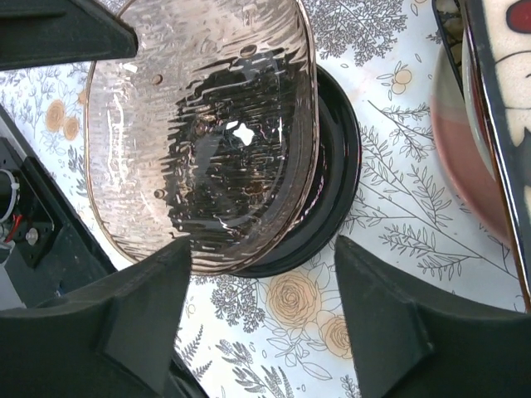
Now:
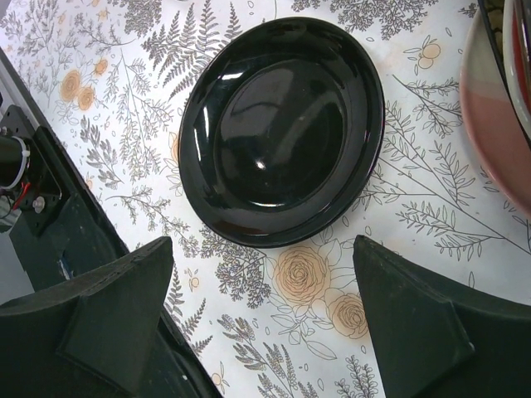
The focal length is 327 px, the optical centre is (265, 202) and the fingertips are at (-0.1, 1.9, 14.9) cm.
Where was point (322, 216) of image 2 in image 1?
[312, 243]
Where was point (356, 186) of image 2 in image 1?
[341, 212]
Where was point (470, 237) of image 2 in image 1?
[449, 257]
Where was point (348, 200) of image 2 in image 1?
[334, 225]
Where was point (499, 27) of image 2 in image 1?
[461, 61]
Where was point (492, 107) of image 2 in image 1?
[463, 132]
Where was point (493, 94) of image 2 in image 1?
[463, 119]
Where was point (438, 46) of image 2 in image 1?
[409, 71]
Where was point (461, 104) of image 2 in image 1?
[433, 130]
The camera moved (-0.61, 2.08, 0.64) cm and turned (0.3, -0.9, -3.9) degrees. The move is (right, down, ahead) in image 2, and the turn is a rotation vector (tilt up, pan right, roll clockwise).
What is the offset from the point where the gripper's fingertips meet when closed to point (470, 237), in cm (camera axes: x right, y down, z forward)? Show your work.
Same point in image 1: (449, 257)
Lens distortion: small
Without the rotation = (449, 257) rotated by (-0.3, 0.9, 3.9) degrees = (452, 272)
Shift in y = 272 − 237 = 35 px
Pixels from centre = 272 − 202 = 70 px
Depth = (focal length × move down − pixels from centre × move ahead) ÷ shift = (327 × 2.08 − 70 × 0.64) ÷ 35 = (680.16 − 44.8) ÷ 35 = 635.36 ÷ 35 = 18.2 cm
Right of the camera = (x − centre x) × depth ÷ focal length = (470 − 265) × 18.2 ÷ 327 = 11.4 cm
Down from the camera = (y − centre y) × depth ÷ focal length = (237 − 202) × 18.2 ÷ 327 = 1.9 cm
From the fingertips = (right, down, depth) − fingertips = (11.4, 1.9, 18.2) − (-0.1, 1.9, 14.9) = (11.5, 0.0, 3.3) cm
Between the fingers? no
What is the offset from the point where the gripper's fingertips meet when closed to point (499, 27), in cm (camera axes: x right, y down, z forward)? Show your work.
Same point in image 1: (461, 61)
Lens distortion: small
Without the rotation = (461, 61) rotated by (-0.3, 0.9, 3.9) degrees = (477, 76)
Shift in y = 76 − 27 = 49 px
Pixels from centre = 76 − 202 = -126 px
Depth = (focal length × move down − pixels from centre × move ahead) ÷ shift = (327 × 2.08 − (-126) × 0.64) ÷ 49 = (680.16 − (-80.64)) ÷ 49 = 760.8 ÷ 49 = 15.5 cm
Right of the camera ≈ 11.2 cm
Down from the camera ≈ -8.4 cm
From the fingertips = (right, down, depth) − fingertips = (11.2, -8.4, 15.5) − (-0.1, 1.9, 14.9) = (11.3, -10.3, 0.6) cm
Between the fingers? no
